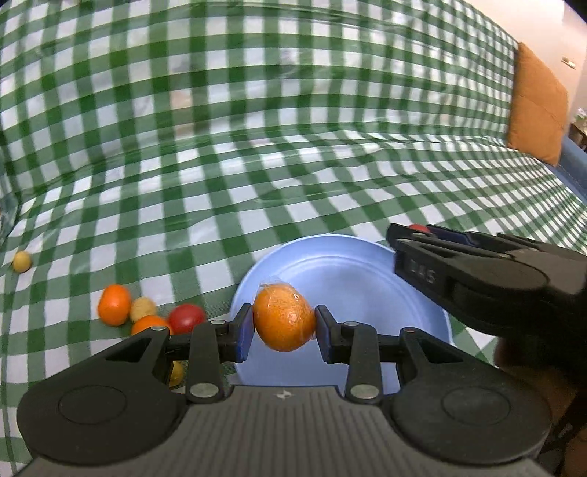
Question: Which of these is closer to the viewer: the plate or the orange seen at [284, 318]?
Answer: orange

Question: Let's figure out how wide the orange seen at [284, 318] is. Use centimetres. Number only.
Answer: 2.9

